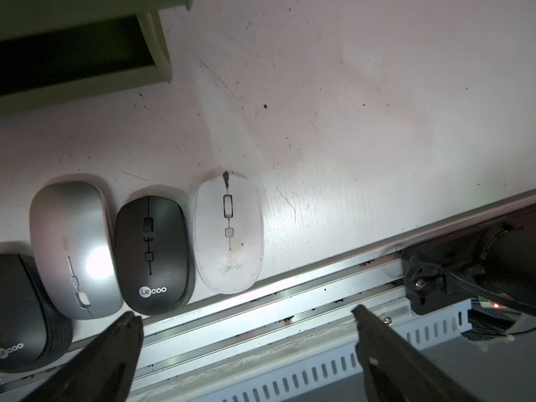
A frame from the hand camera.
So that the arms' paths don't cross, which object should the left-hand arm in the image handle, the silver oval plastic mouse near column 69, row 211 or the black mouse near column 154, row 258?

the silver oval plastic mouse

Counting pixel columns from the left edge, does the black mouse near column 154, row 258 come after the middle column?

no

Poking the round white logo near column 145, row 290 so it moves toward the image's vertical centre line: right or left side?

left

